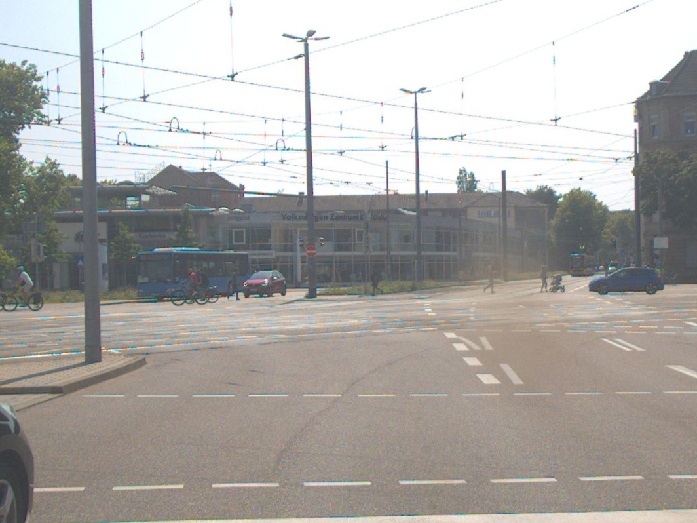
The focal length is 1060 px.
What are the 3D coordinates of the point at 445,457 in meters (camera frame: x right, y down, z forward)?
(0.84, 1.60, 9.08)

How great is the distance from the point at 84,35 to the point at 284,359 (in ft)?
20.7

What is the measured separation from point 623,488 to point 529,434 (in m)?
2.52

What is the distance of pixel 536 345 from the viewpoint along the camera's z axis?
71.5 feet

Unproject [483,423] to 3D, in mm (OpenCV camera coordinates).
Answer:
(1409, 1616, 10988)

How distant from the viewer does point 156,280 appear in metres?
63.9

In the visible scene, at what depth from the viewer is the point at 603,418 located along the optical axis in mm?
11331

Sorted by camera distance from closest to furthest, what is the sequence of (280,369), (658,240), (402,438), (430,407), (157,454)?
(157,454) < (402,438) < (430,407) < (280,369) < (658,240)

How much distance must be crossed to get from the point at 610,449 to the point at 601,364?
8905 mm

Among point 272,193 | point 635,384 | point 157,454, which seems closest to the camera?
point 157,454

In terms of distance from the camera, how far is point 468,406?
12.5 meters

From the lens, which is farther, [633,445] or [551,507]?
[633,445]

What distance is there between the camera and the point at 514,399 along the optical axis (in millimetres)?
13303

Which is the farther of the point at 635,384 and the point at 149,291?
the point at 149,291

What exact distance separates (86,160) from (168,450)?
8.55 metres

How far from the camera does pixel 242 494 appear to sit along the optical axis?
7.47 m

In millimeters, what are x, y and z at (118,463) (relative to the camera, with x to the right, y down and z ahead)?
(-1876, 1568, 8716)

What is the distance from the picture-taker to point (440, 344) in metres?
22.2

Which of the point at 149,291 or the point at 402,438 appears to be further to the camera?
the point at 149,291

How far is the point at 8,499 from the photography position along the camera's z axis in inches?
204

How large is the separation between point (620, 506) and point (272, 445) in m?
3.55

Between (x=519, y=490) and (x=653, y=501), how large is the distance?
99 centimetres

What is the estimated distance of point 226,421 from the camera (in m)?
11.3
